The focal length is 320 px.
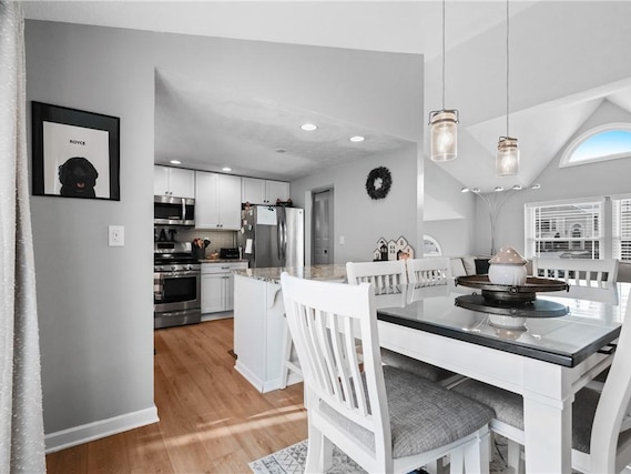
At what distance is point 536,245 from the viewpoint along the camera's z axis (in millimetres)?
7040

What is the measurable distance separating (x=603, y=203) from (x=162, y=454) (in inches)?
302

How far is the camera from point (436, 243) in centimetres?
824

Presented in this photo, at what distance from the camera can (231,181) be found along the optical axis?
4.95 metres

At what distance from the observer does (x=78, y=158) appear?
68.2 inches

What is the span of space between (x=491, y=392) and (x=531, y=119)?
5.50 m

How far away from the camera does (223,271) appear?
454 cm

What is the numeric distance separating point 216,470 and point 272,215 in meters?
3.51

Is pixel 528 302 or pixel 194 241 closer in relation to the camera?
pixel 528 302

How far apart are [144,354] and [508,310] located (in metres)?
1.94

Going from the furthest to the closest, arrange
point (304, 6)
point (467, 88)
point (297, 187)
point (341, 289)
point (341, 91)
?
point (297, 187) → point (467, 88) → point (341, 91) → point (304, 6) → point (341, 289)

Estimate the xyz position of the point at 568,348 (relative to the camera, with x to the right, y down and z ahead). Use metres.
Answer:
(0.66, 0.29, 0.86)

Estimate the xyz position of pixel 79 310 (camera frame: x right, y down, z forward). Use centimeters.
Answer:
(-128, 40, 173)

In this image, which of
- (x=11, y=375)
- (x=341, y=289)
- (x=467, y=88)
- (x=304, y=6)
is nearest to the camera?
(x=341, y=289)

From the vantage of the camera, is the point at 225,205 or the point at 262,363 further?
the point at 225,205

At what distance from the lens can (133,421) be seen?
1871 mm

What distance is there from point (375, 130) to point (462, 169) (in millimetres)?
4217

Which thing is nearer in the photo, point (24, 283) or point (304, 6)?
point (24, 283)

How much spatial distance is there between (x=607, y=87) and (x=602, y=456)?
4292 millimetres

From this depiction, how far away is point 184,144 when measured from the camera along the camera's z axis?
139 inches

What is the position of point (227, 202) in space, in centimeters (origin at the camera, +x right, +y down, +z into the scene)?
(-134, -52, 492)

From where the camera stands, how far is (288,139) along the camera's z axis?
3323 millimetres

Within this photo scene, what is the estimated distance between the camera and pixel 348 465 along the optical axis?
5.11 feet
